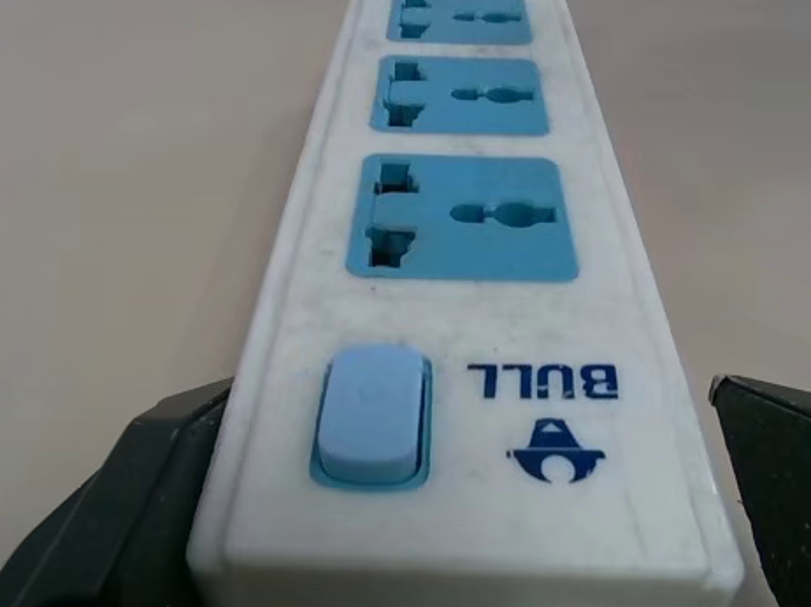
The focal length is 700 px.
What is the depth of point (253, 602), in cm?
7.0
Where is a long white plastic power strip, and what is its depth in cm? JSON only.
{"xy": [560, 539], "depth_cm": 6.8}
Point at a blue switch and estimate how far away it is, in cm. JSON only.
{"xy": [373, 409], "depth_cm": 7.5}
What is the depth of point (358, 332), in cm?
8.7
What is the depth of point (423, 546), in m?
0.068
